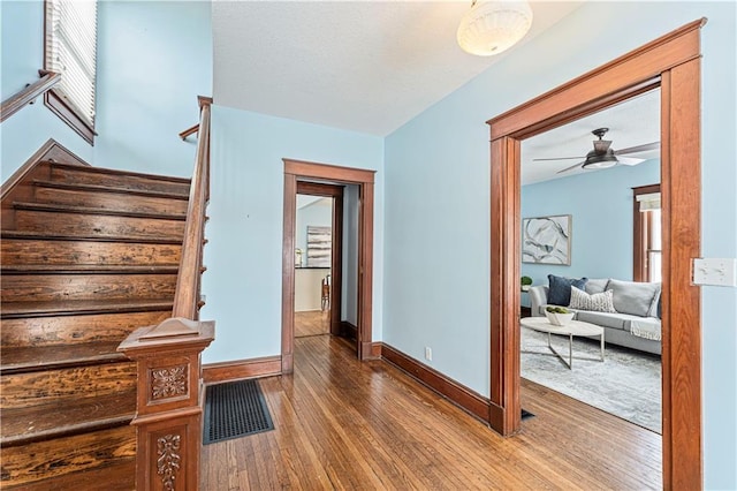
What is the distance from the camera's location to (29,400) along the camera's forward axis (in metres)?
1.38

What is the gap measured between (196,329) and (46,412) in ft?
3.33

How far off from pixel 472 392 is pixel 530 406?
1.82ft

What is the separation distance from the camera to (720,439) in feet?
4.13

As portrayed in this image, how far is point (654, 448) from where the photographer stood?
6.62 feet

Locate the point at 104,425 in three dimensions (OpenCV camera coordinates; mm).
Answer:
(-1057, 720, 1271)

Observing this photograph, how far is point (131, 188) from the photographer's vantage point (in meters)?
2.81

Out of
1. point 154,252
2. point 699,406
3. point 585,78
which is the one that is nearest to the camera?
point 699,406

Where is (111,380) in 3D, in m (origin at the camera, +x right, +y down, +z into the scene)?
(-1.21, 0.64, 1.50)

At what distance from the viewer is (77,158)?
9.87ft

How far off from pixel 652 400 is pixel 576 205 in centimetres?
389

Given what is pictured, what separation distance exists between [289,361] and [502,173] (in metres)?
2.65

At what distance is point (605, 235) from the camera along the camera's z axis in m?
5.30

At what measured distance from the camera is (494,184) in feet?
7.53

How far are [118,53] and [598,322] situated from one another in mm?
6894

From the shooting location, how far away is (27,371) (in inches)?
53.9

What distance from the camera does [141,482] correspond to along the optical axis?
89 centimetres

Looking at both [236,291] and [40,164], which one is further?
[236,291]

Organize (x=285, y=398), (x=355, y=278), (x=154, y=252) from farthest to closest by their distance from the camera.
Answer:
(x=355, y=278), (x=285, y=398), (x=154, y=252)

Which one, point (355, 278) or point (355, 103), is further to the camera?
point (355, 278)

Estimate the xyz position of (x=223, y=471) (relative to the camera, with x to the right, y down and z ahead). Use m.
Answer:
(-0.81, 1.27, 1.78)

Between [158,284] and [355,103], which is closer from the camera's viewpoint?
[158,284]

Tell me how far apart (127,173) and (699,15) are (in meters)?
3.81
